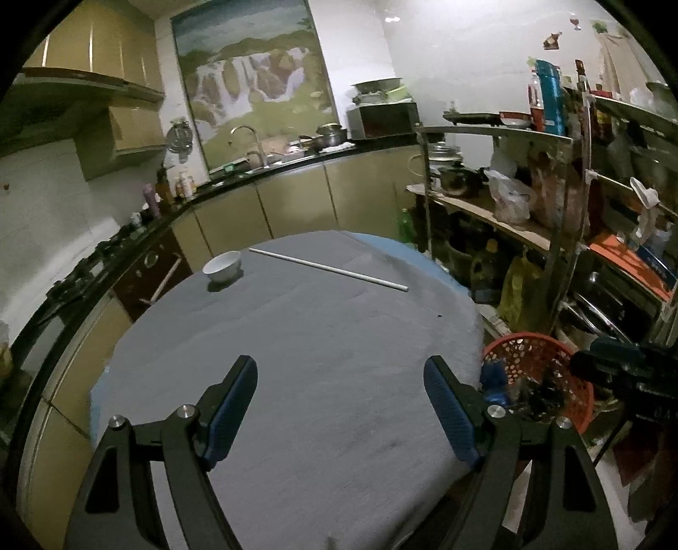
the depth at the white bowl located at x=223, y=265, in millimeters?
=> 683 millimeters
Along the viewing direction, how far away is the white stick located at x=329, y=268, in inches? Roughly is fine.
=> 24 inches
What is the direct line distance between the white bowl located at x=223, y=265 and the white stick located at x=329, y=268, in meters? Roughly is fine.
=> 0.31 meters
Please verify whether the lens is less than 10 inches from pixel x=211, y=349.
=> no
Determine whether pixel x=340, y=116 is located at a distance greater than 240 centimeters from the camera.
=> no
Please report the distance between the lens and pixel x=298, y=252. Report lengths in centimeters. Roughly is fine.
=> 72 centimeters
